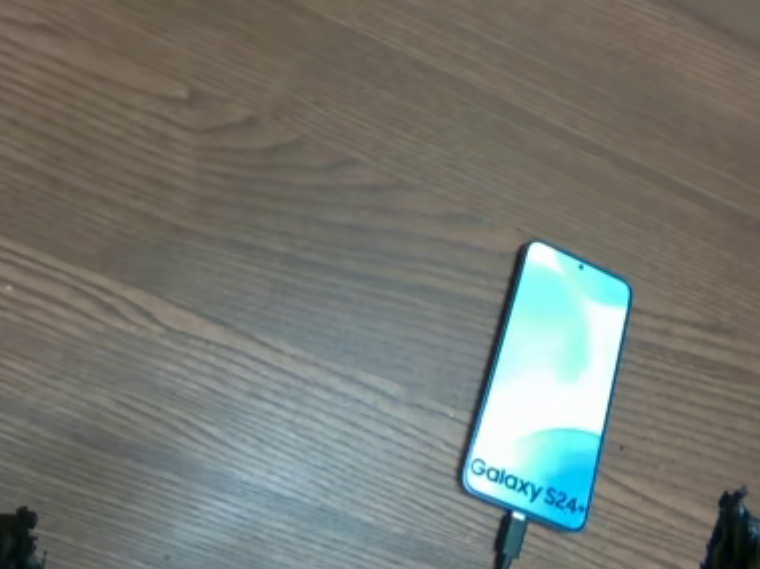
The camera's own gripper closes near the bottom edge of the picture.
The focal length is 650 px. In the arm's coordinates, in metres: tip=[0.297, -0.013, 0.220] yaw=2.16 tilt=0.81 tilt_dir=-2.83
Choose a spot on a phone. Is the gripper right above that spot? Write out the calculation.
Phone: at (538, 435)
Spot straight below the gripper: (209, 540)
Gap right in the image ≈ 0.171 m
Gap up in the image ≈ 0.056 m
Image right, in the arm's axes = (cos(yaw), sin(yaw)) = (cos(2.16), sin(2.16)) = (-0.556, 0.831)
Image up, in the arm's axes = (-sin(yaw), cos(yaw)) = (-0.831, -0.556)
Move = gap right × image right + gap up × image up = 0.171 × (-0.556, 0.831) + 0.056 × (-0.831, -0.556) = (-0.142, 0.111) m
New position = tip + move = (0.297, -0.013) + (-0.142, 0.111) = (0.155, 0.098) m
Distance to move = √((-0.142)² + 0.111²) = 0.180 m
Lined up (within 0.02 m)? 0.180 ≥ 0.02, so no
